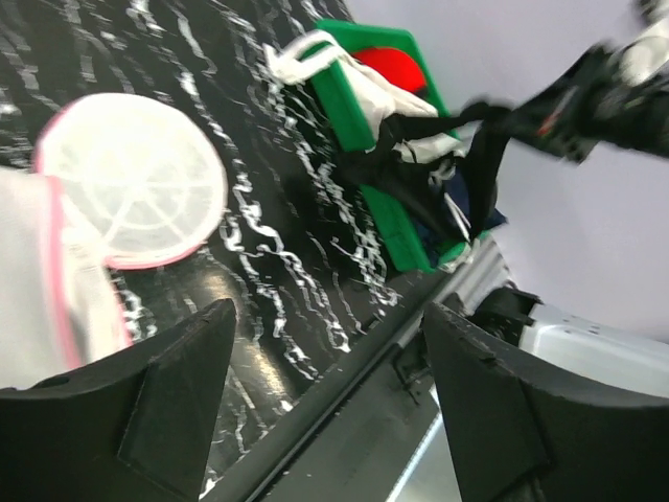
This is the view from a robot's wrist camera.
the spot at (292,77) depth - 51.8 cm
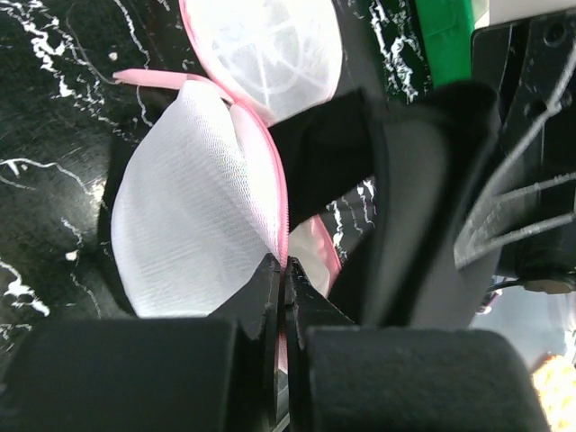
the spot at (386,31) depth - 37.1 cm
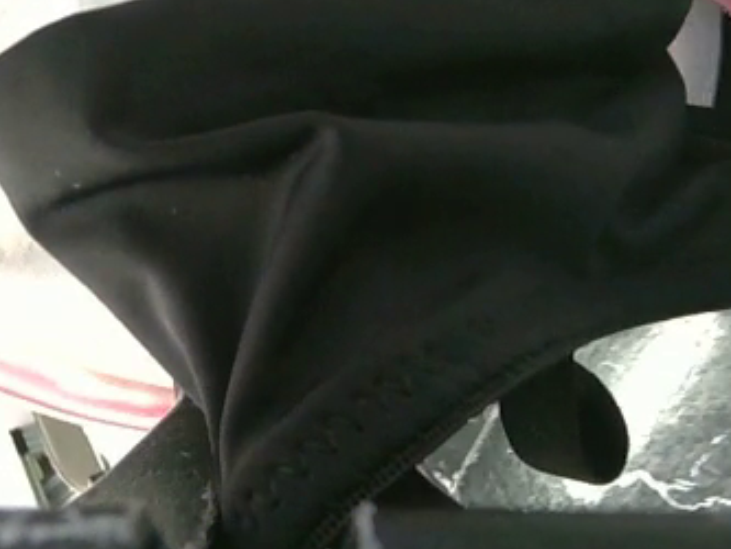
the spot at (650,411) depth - 20.2 cm
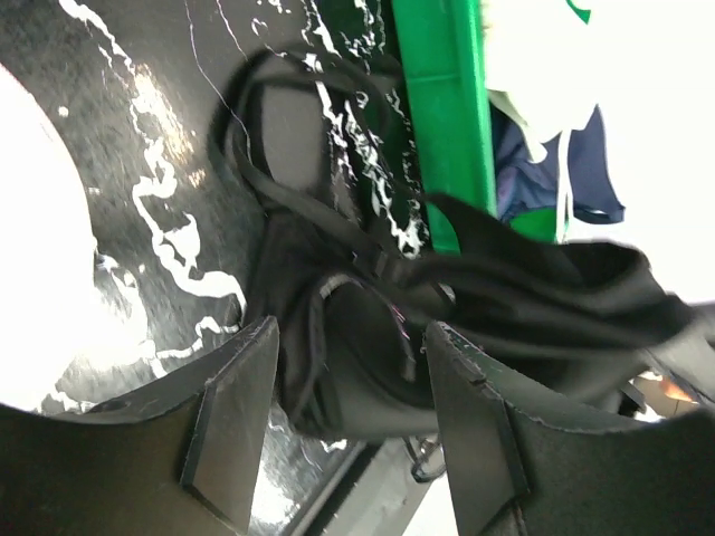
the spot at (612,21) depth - 44.3 cm
